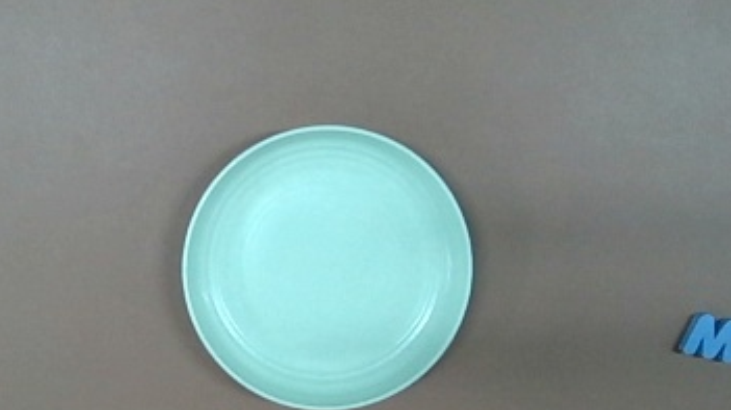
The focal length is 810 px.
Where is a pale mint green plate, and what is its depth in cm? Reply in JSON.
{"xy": [325, 263], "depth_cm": 57.7}
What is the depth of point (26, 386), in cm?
60.4
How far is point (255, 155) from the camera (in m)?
0.550
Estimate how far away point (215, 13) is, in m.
0.551
